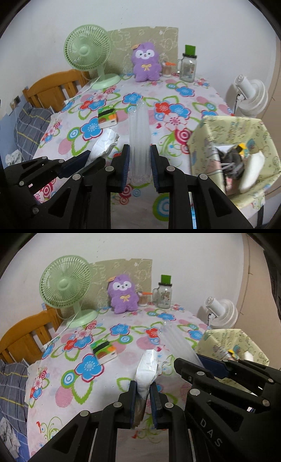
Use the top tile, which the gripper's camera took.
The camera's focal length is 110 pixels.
need distance the surface at x=64, y=138 to the surface at x=85, y=69
Use a full sentence.
Answer:
The distance from the surface at x=64, y=138 to the surface at x=85, y=69 is 30.2 centimetres.
need distance the surface at x=200, y=139 to the surface at x=73, y=163
Use a full sentence.
Answer:
The distance from the surface at x=200, y=139 to the surface at x=73, y=163 is 18.7 centimetres.
need distance the surface at x=127, y=30 to the surface at x=151, y=189
Use a full sentence.
Answer:
The distance from the surface at x=127, y=30 to the surface at x=151, y=189 is 66.8 centimetres.
Checking: how far is the surface at x=127, y=30 from my camera right now? Use a full sentence.
Answer:
Seen from the camera, the surface at x=127, y=30 lies at a depth of 42.5 centimetres.
please estimate depth for the surface at x=85, y=69
Use a full sentence.
Answer:
As far as I can tell, the surface at x=85, y=69 is 39.5 centimetres from the camera.
In terms of distance to the camera, which is greater: the surface at x=200, y=139 or the surface at x=180, y=93? Use a full sentence.
Answer:
Seen from the camera, of the surface at x=200, y=139 and the surface at x=180, y=93 the further one is the surface at x=180, y=93.
How far off is the surface at x=151, y=189 from whoever took this picture? Use a full sentence.
Answer:
From where the picture was taken, the surface at x=151, y=189 is about 17.0 centimetres away.
Estimate the distance between the camera and the surface at x=64, y=138. Use a full sentence.
Answer:
From the viewpoint of this photo, the surface at x=64, y=138 is 27.7 centimetres away.
